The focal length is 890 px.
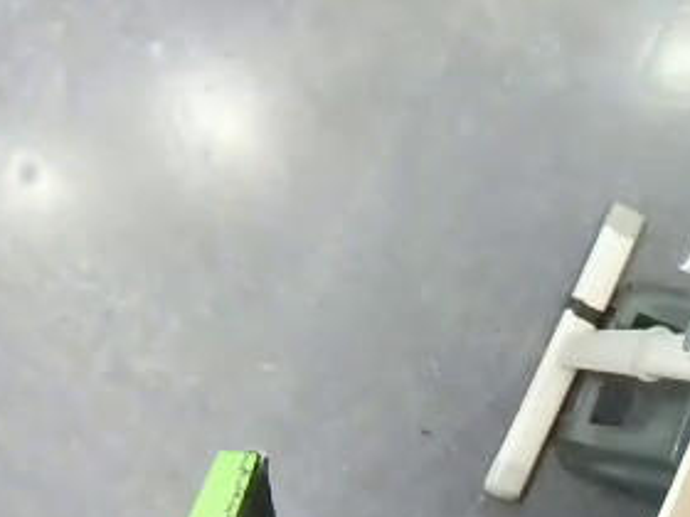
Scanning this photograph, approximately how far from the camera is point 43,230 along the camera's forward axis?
142.4 cm

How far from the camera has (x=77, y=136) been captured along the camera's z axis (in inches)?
56.46

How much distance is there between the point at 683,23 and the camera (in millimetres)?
1446

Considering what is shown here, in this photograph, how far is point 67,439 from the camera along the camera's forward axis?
1.40 meters

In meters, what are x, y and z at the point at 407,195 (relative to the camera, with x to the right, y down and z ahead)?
(0.099, -0.100, 1.427)

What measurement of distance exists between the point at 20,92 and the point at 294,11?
486mm

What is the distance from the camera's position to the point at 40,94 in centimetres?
143.9

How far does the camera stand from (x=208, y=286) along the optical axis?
141.8 centimetres

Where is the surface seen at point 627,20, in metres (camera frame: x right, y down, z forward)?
(0.480, -0.407, 1.446)

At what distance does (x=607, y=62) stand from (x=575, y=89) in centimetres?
7.7

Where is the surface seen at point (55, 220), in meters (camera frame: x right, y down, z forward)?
(-0.478, -0.055, 1.425)

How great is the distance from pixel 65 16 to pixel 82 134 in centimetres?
21.0

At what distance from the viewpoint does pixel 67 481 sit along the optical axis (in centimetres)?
139.9

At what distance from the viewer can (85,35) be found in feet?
4.74

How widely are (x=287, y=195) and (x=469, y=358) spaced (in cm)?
38.7

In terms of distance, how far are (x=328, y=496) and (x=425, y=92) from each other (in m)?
0.67

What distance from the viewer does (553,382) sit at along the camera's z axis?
1383 mm

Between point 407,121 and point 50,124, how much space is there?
59.6 centimetres
